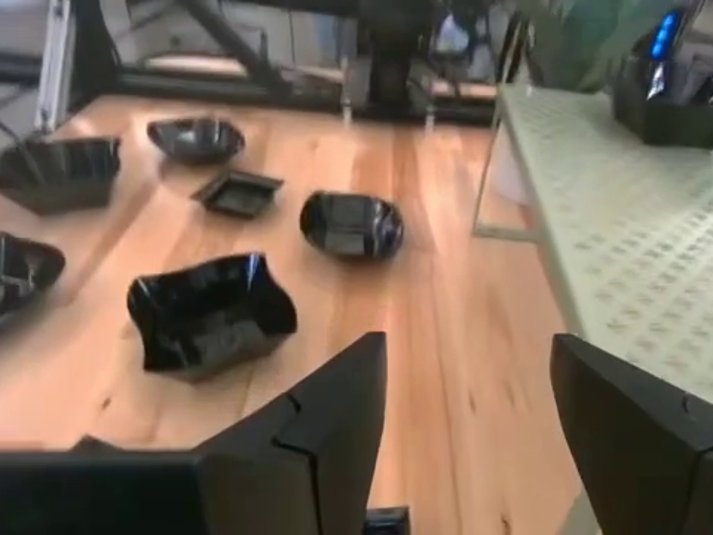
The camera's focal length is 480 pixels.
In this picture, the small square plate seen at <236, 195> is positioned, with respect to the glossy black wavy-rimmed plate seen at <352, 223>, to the left.
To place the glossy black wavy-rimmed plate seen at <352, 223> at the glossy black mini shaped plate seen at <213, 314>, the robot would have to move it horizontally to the left in the image.
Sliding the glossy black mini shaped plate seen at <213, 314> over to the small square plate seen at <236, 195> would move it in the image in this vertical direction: up.
